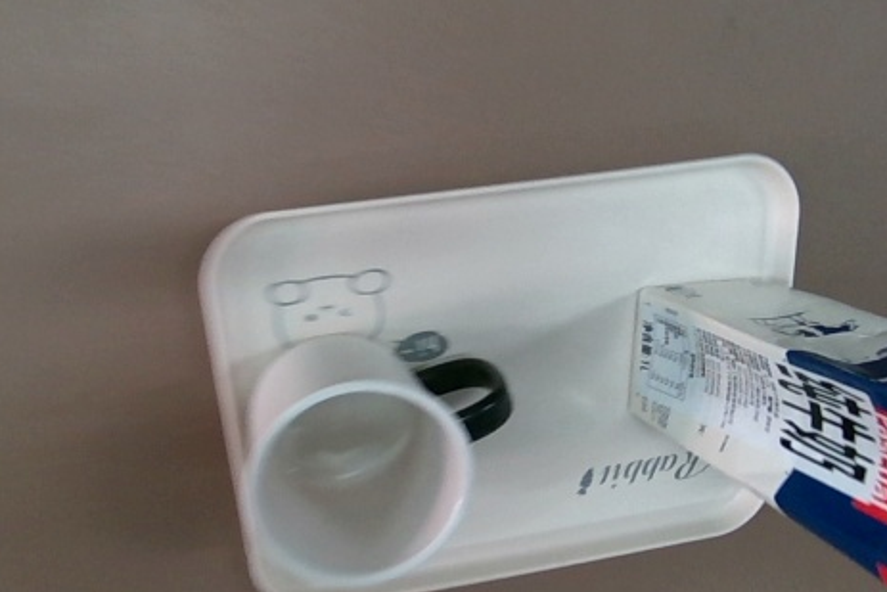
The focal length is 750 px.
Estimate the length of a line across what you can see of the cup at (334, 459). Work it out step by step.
Actual span ≈ 9.4 cm
Opposite edges: (249, 443), (469, 485)
Span in pixels = √((469 − 249)² + (485 − 443)²) = 224 px
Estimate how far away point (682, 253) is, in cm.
38.8
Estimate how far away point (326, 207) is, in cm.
34.8
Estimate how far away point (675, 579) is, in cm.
45.9
